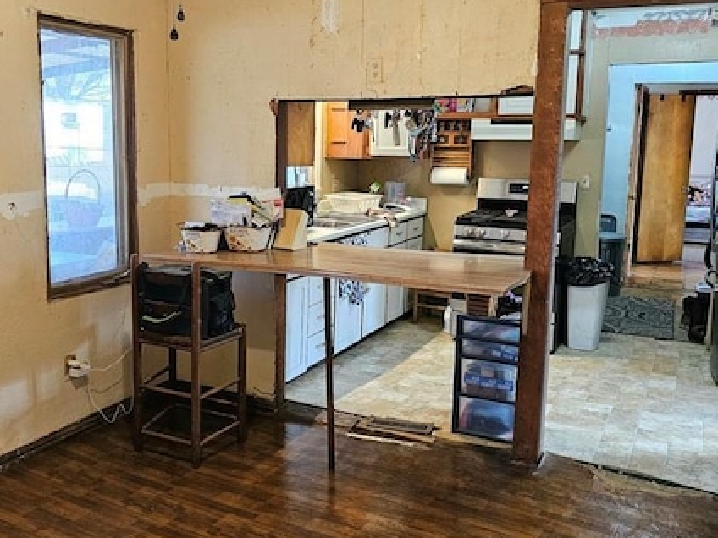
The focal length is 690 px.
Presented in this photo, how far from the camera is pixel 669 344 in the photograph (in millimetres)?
5276

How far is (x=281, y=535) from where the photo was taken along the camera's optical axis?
8.57 feet

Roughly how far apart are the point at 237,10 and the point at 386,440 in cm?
235

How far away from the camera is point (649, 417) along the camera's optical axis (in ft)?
12.7

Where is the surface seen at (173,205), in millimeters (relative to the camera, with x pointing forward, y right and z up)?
(3894, -1062, 365)

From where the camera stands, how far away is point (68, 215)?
334cm

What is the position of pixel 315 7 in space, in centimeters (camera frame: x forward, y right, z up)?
(340, -22, 132)

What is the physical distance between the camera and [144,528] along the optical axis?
8.65ft

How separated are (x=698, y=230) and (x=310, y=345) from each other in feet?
26.2

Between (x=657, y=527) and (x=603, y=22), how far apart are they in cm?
423

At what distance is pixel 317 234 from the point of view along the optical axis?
4243 mm

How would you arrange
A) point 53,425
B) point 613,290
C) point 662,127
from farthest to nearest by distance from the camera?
point 662,127
point 613,290
point 53,425

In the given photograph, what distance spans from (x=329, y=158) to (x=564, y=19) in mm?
2844

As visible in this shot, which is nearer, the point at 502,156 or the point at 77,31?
the point at 77,31

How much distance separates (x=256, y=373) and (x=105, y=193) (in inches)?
49.9

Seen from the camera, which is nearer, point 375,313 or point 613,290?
point 375,313

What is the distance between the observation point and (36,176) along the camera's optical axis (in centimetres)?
308

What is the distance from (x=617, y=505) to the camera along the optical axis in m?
2.92

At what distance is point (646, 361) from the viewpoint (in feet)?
16.0

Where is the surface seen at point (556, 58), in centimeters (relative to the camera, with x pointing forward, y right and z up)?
(296, 85, 91)

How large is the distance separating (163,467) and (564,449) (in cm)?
190

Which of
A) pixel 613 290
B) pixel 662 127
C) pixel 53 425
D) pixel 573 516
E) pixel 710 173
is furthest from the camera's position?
pixel 710 173

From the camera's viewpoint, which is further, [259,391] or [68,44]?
[259,391]
